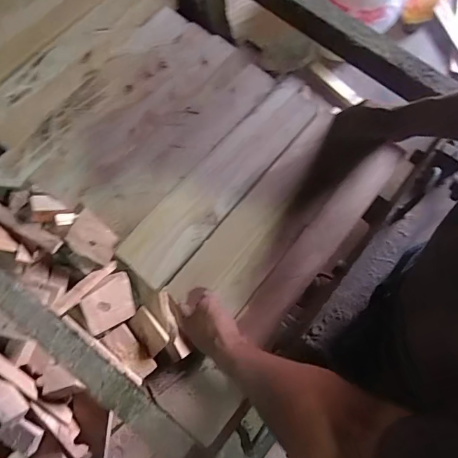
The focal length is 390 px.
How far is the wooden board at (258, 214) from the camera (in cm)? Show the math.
Edge pixels: (328, 115), (170, 295)
True size ≈ 40.8 cm
Apparent size = √((328 - 170)² + (295 - 115)²) = 240 px
Depth = focal length · true size / apparent size = 390 · 40.8 / 240 = 66.3 cm
